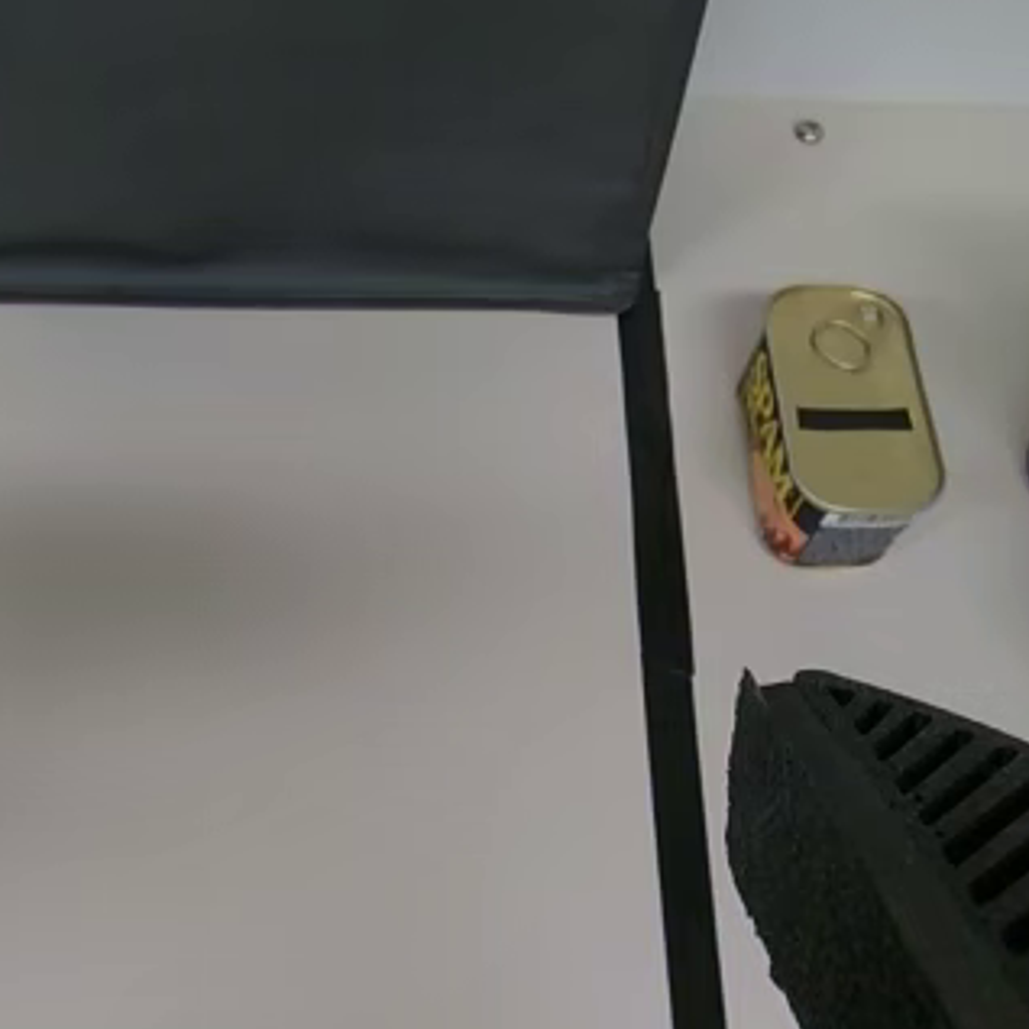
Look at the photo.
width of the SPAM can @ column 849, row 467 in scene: 6.3 centimeters
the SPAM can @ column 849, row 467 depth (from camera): 45.5 centimeters
